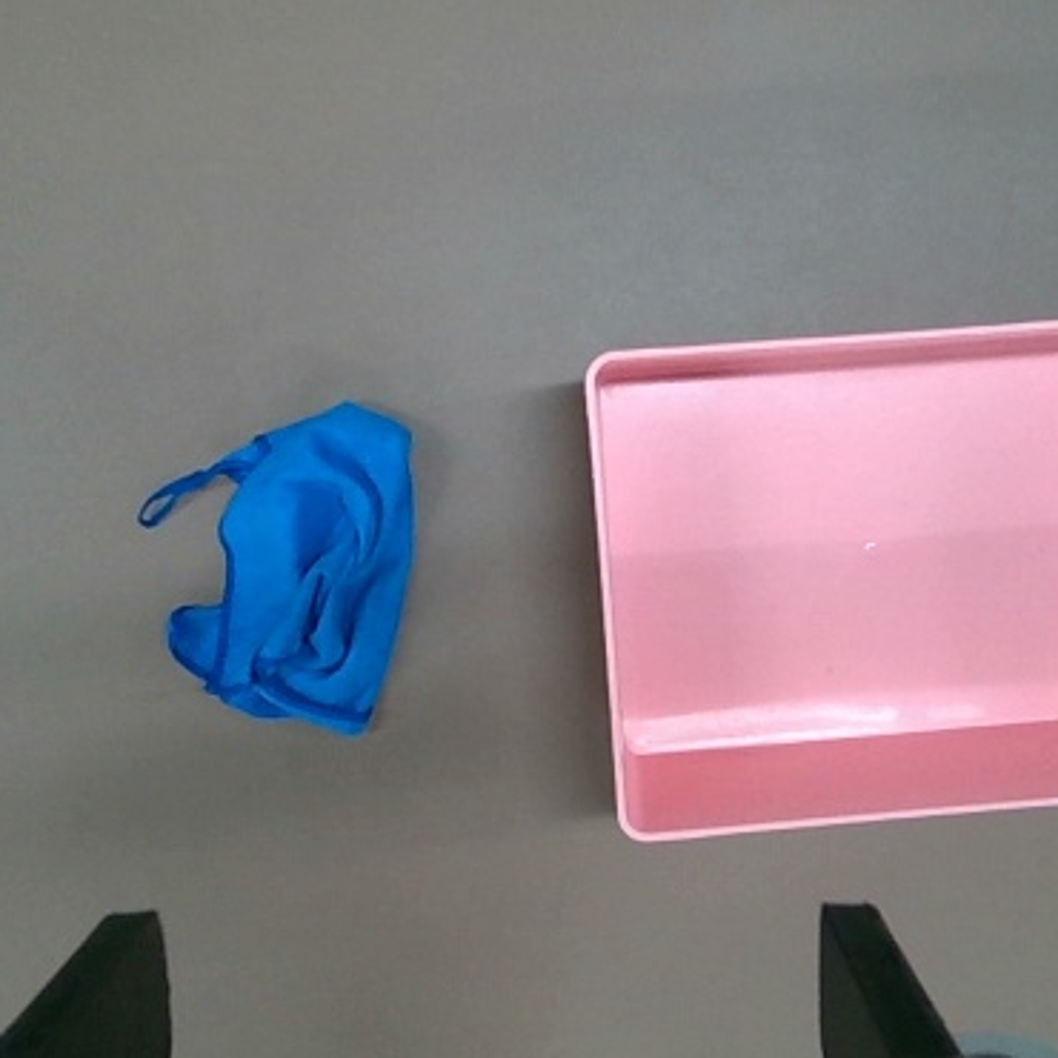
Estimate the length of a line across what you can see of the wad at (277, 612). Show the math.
Physical size ≈ 16.3 cm
Endpoints: (277, 430), (277, 719)
Size in the image = 719 − 430 = 289 px
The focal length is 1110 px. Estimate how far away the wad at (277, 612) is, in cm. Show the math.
Depth = focal length × physical size ÷ size in the image = 1110 × 16.3 ÷ 289 = 62.6 cm
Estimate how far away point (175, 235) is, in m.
0.608
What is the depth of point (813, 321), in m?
0.618
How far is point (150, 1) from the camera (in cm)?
59.1
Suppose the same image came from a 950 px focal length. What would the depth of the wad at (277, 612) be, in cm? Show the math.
Depth = focal length × physical size ÷ size in the image = 950 × 16.3 ÷ 289 = 53.6 cm
